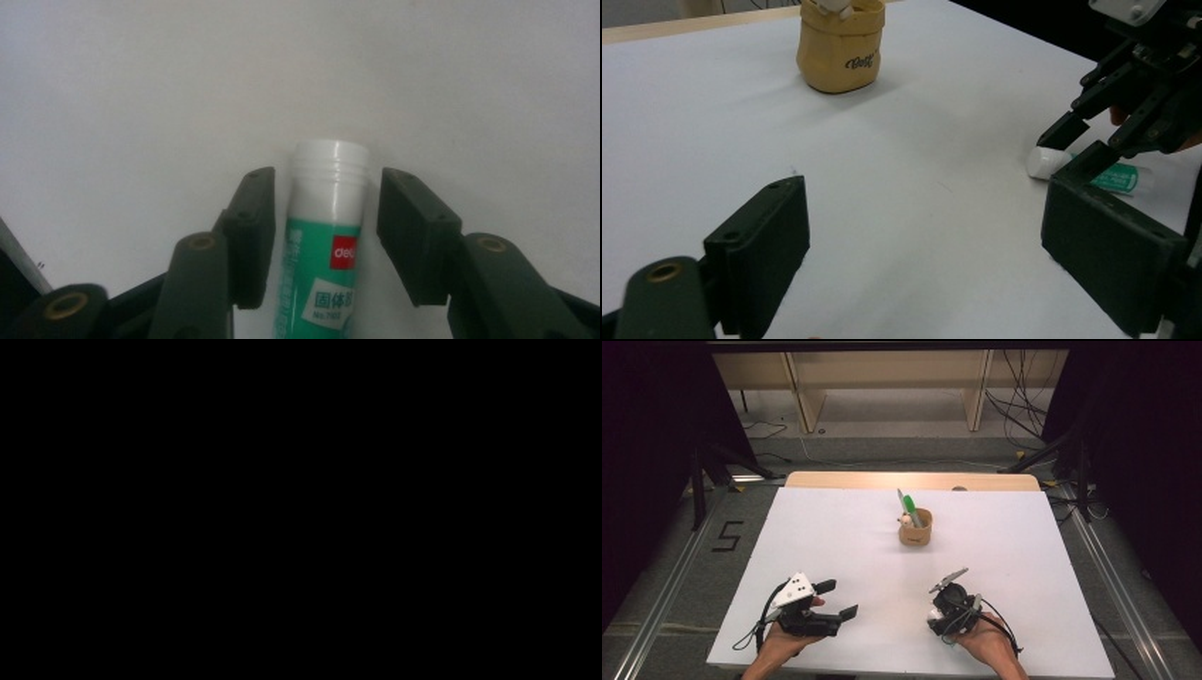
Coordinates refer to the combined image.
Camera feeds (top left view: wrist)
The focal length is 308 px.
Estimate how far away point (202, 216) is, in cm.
12.2
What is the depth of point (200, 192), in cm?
12.3
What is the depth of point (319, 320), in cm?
8.9
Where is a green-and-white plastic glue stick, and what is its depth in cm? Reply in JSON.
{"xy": [326, 260], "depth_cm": 9.0}
